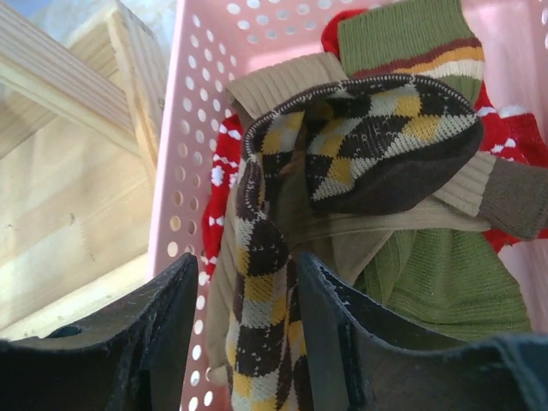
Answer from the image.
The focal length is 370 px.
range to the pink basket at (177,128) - 21.6 centimetres
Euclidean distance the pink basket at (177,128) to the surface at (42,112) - 23.7 centimetres
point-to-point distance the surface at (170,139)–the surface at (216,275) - 8.4 centimetres
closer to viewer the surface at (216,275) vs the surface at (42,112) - The surface at (216,275)
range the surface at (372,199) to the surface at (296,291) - 5.4 centimetres
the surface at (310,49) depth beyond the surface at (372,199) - 10.6 centimetres
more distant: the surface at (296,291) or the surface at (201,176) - The surface at (201,176)
